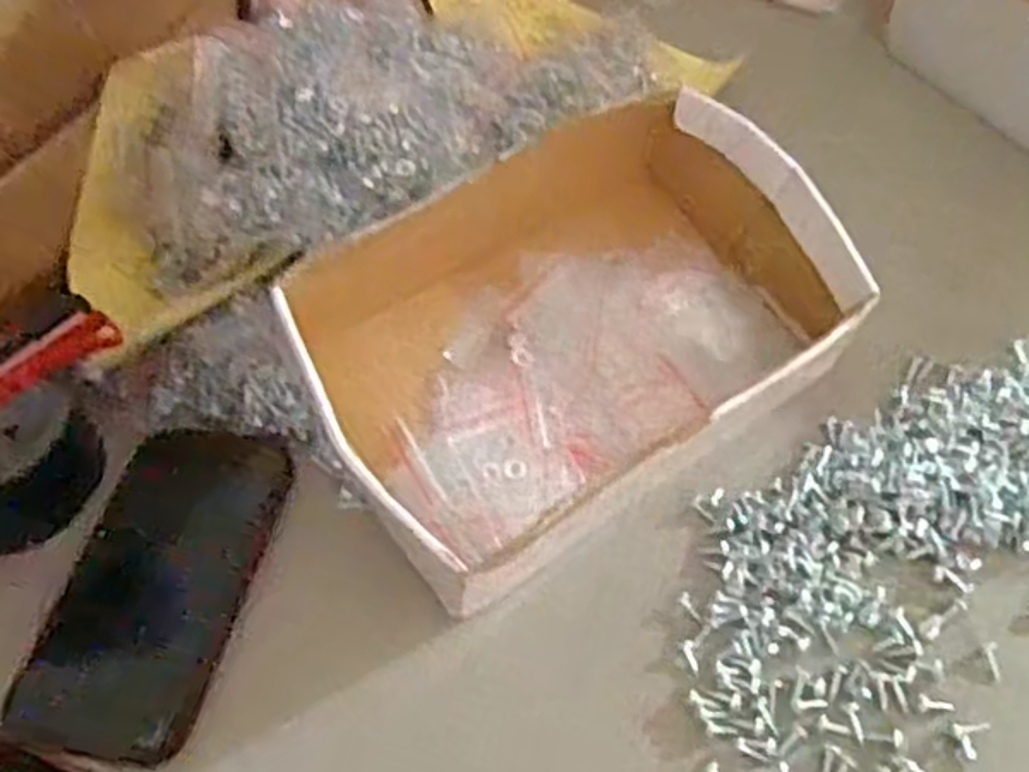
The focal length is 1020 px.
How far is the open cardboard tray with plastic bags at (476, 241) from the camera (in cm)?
48.1
